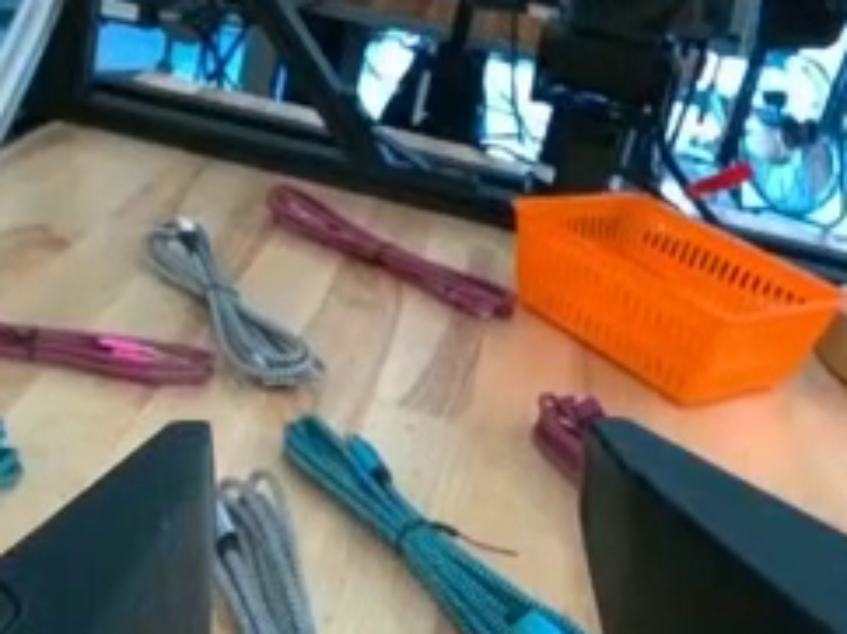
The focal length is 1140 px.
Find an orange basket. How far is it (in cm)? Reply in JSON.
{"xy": [652, 288], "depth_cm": 56.3}
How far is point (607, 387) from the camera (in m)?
0.567
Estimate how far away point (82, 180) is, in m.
0.694
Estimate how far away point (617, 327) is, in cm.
58.6
